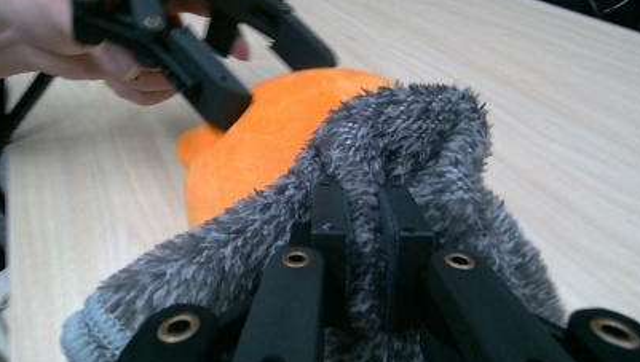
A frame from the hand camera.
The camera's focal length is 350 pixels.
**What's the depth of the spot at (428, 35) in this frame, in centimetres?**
39.2

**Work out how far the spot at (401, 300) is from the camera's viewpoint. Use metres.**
0.072

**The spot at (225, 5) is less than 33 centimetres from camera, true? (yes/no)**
Yes.

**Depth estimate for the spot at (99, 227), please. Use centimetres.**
23.0

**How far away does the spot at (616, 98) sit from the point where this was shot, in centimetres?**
29.8

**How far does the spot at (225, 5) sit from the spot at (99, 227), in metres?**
0.164

